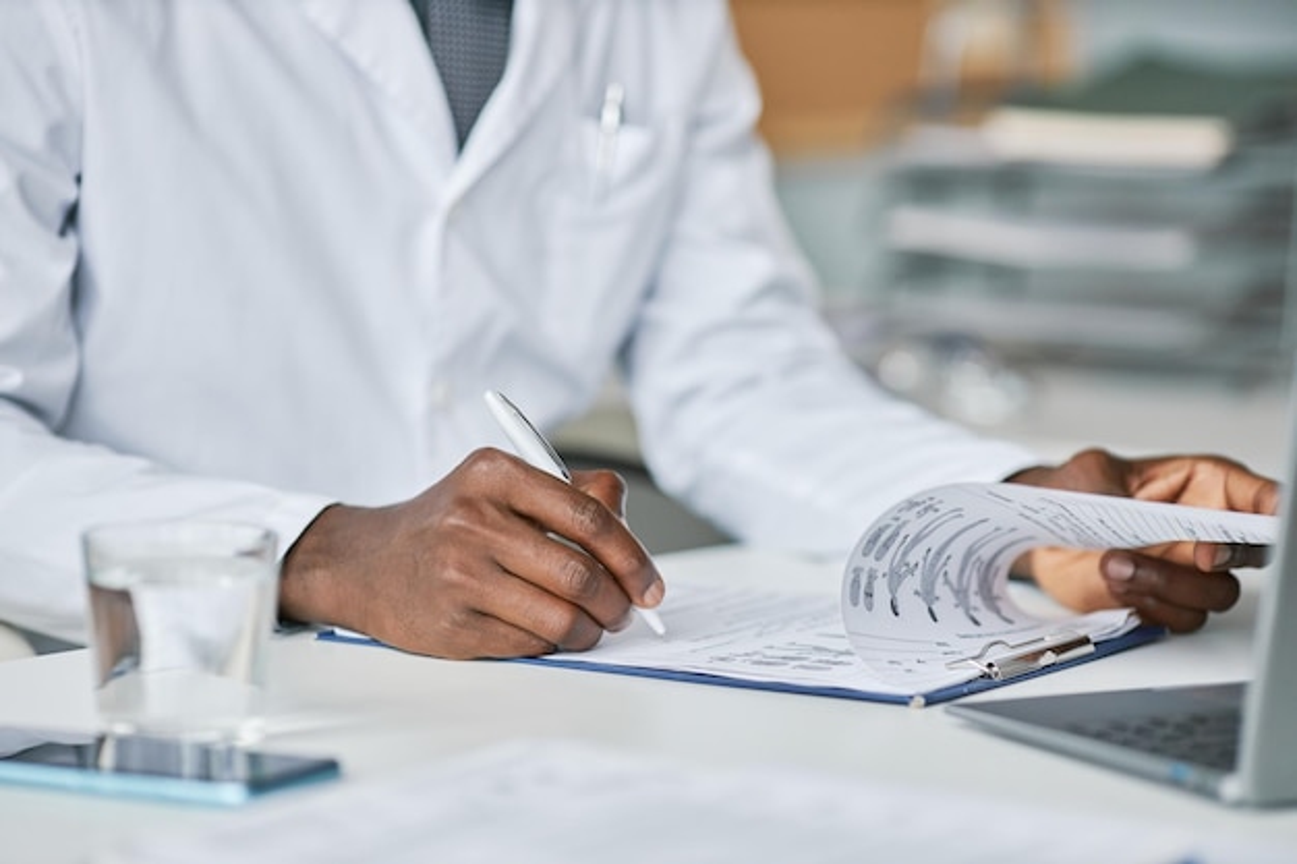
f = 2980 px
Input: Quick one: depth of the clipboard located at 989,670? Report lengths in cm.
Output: Approximately 118.9 cm.
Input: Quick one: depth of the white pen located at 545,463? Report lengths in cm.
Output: Approximately 126.7 cm.
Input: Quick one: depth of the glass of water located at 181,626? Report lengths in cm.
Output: Approximately 105.6 cm.
